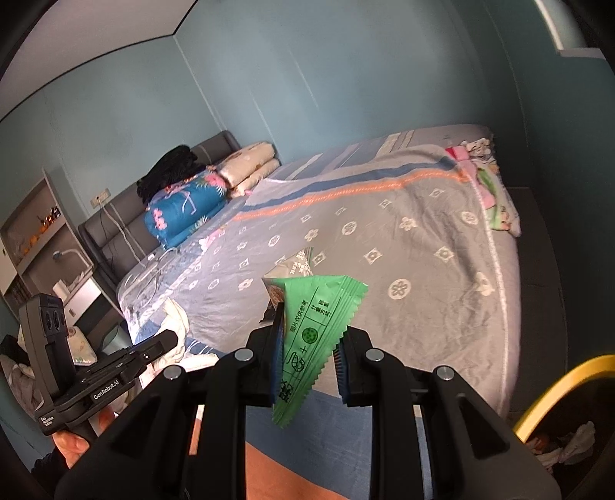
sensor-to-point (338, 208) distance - 0.76 metres
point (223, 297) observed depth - 0.66 metres
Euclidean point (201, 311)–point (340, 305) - 0.66 metres
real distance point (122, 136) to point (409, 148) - 2.38 metres
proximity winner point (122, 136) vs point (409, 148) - Point (409, 148)
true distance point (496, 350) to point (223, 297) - 0.67 metres
